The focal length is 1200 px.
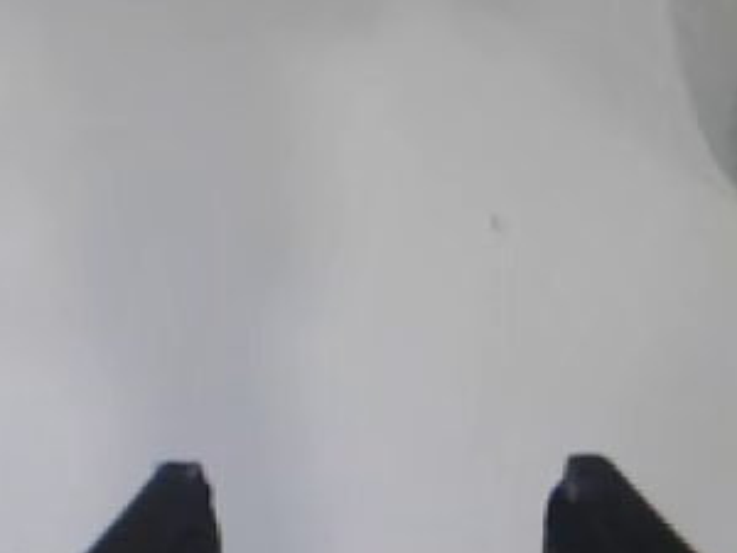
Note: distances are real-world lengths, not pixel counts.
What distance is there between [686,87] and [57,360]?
0.206m

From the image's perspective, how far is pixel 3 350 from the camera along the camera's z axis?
1.174ft

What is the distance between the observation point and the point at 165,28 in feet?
1.192

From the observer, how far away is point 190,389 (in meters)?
0.359

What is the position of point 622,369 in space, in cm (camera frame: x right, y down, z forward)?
(7.7, 2.8, 36.3)

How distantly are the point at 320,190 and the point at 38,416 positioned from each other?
10.6 centimetres

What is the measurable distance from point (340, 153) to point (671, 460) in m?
0.136

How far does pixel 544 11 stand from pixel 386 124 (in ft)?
0.197

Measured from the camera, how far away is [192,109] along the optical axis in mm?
362

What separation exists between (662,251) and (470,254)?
58 mm

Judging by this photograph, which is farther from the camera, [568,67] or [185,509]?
[568,67]

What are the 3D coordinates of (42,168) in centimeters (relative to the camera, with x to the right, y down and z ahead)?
(-9.7, -3.2, 36.0)

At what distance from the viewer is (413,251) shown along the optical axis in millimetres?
363

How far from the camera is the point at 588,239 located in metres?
0.365

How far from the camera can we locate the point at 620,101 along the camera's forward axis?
0.367 meters

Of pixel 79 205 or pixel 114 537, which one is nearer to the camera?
pixel 114 537

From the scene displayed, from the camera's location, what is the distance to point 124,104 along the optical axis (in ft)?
1.187

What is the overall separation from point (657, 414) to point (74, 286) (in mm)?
178

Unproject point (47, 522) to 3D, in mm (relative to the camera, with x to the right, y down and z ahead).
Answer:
(-93, 71, 356)

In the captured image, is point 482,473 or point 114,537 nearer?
point 114,537

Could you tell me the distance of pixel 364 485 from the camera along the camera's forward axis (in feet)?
1.178
